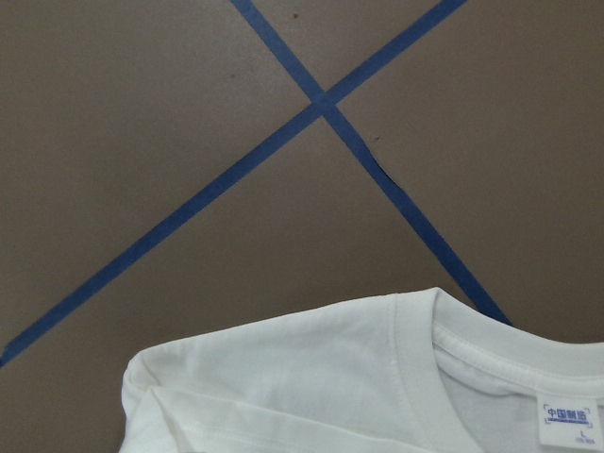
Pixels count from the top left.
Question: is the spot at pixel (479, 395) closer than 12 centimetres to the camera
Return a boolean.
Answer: false

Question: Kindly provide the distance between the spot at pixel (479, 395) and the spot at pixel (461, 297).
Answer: 5 centimetres

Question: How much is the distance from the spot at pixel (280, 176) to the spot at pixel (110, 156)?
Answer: 11 centimetres

